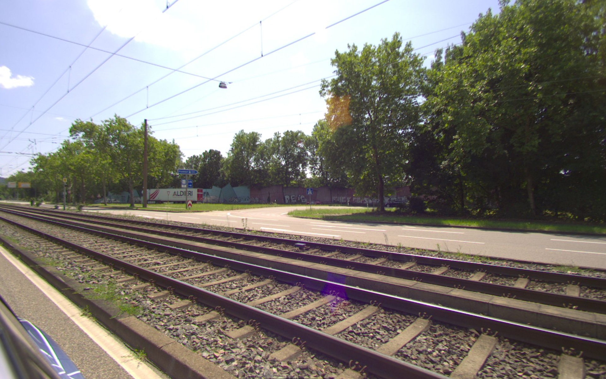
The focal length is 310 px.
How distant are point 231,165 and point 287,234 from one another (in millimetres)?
67853

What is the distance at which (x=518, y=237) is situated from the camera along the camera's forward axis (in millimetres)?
11667

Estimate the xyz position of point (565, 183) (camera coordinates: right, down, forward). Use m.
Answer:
(17.16, -0.33, 20.23)

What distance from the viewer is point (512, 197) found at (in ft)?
78.9

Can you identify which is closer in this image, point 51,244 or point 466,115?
point 51,244

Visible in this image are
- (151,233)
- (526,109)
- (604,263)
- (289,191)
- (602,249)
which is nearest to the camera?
(604,263)

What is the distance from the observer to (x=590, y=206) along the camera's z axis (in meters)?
21.8

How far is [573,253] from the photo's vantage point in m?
7.93

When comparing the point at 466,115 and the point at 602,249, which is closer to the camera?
the point at 602,249

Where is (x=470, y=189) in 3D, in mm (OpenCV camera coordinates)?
(17486, 123, 32022)

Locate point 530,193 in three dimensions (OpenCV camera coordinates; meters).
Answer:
(15.95, 0.34, 21.61)

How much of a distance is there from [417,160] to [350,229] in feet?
52.8

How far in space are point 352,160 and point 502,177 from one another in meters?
11.1

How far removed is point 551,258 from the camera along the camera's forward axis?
7234mm

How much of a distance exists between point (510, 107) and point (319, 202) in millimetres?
50592

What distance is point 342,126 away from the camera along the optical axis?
83.2ft

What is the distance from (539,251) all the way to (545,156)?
15.0 m

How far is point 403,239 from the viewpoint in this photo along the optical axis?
10511mm

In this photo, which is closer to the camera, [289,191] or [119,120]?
[119,120]

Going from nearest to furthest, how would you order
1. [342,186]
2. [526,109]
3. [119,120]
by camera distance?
[526,109] < [119,120] < [342,186]

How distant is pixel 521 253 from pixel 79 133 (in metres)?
49.7

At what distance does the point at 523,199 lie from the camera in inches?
925

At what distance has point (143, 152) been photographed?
4208cm
